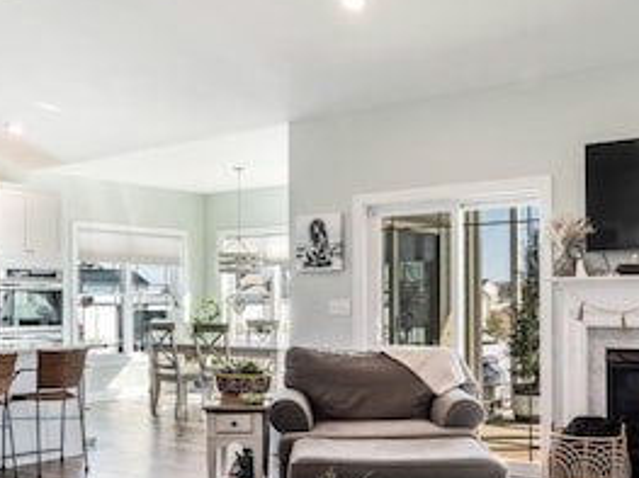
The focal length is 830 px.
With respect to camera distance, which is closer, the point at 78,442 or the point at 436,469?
the point at 436,469

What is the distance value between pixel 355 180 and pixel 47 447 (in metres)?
3.12

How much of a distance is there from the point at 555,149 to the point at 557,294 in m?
0.98

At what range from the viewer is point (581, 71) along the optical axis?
215 inches

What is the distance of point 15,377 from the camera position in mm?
6126

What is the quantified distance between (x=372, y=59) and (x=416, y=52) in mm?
333

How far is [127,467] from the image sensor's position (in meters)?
5.90

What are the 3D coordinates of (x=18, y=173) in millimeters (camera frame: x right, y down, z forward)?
(-3350, -713, 9354)

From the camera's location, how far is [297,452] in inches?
159

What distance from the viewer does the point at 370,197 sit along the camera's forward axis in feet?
21.2

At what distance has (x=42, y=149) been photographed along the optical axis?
888 cm

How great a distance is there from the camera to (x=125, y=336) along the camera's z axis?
10.4 meters

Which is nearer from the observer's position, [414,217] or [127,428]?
[414,217]

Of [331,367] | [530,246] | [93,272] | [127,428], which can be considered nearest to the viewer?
[331,367]

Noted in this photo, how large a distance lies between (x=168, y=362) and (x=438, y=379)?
14.5ft

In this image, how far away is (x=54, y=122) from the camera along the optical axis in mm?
8077

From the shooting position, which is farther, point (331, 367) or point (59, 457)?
point (59, 457)

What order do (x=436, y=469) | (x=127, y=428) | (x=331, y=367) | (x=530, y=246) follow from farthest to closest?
(x=127, y=428) → (x=530, y=246) → (x=331, y=367) → (x=436, y=469)

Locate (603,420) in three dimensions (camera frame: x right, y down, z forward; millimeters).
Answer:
(1739, 1119, 4982)

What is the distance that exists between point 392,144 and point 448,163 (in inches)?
20.3

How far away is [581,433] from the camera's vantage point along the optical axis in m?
4.94

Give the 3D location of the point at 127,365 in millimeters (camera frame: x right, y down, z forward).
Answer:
(-2394, 1592, 10321)

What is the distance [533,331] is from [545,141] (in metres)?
1.31
